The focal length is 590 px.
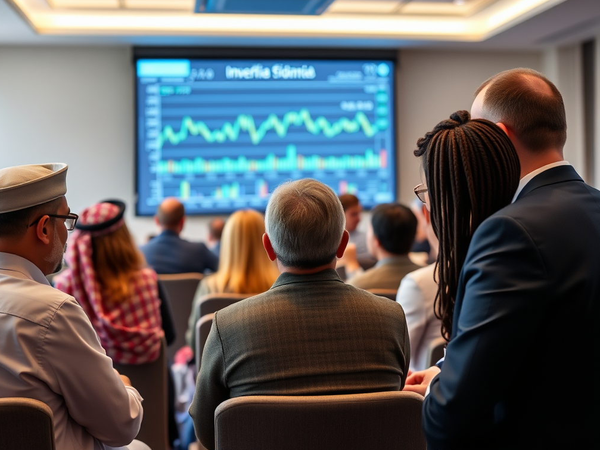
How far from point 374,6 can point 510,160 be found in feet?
18.5

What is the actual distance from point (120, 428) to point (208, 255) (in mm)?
2526

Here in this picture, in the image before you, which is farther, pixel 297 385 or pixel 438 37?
pixel 438 37

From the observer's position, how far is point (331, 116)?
6.69 meters

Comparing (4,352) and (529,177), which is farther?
(4,352)

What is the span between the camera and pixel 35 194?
1.50 metres

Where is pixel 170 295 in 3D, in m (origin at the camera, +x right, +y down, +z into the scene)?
(-0.73, 0.40, 3.34)

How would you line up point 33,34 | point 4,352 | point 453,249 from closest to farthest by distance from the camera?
point 453,249 → point 4,352 → point 33,34

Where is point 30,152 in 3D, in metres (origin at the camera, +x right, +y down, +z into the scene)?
(-2.91, -0.78, 6.36)

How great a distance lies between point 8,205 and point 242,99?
17.1ft

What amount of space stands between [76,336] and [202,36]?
5.13 m

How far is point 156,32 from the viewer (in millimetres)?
5917

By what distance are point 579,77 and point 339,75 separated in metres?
2.79

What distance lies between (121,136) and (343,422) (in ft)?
19.5

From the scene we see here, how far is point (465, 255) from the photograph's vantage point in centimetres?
112

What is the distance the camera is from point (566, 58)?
272 inches

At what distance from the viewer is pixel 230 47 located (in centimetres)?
641

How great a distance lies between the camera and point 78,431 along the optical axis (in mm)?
1439

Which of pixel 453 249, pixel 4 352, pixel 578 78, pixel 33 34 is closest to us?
pixel 453 249

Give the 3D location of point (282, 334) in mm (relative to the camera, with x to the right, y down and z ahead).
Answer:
(-39, 246, 1330)

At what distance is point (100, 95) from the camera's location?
648 centimetres

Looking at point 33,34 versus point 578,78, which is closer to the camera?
point 33,34

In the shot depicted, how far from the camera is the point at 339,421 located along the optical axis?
1.16m
